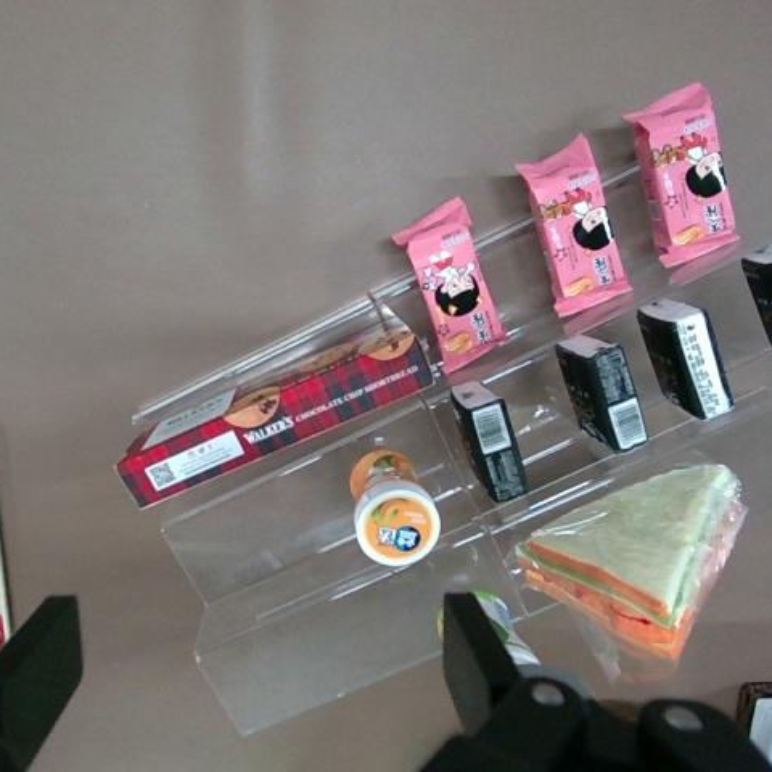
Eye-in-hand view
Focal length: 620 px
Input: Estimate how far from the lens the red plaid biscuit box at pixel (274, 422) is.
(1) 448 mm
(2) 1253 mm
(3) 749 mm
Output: 1
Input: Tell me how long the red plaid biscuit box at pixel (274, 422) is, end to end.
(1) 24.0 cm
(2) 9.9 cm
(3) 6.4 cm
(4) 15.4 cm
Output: 1
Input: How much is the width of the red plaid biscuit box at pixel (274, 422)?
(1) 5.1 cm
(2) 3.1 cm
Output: 1
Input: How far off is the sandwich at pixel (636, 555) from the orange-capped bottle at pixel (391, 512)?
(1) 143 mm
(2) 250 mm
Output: 1
